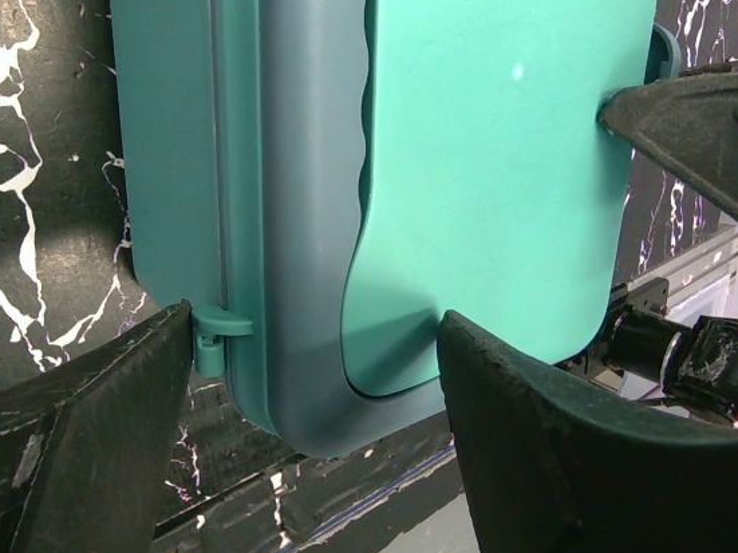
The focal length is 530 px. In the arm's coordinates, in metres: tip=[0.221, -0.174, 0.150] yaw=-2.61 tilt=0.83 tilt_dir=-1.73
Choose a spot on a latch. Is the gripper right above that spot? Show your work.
Latch: pixel (216, 324)
Where the gripper would land: (312, 317)
Offset right in the picture ~ -0.030 m
Offset up in the picture ~ 0.006 m
Picture right, in the arm's axes = (cos(yaw), sin(yaw)) = (cos(-2.61), sin(-2.61)) = (-0.862, -0.507)
Picture up, in the arm's axes = (-sin(yaw), cos(yaw)) = (0.507, -0.862)
Move = offset right * picture right + offset up * picture up = -0.030 * (-0.862, -0.507) + 0.006 * (0.507, -0.862) = (0.029, 0.010) m
Goal = tip + move = (0.221, -0.174) + (0.029, 0.010) = (0.250, -0.164) m
Length of the move = sqrt(0.029**2 + 0.010**2) = 0.031 m
Lined up (within 0.02 m)? 0.031 >= 0.02, so no
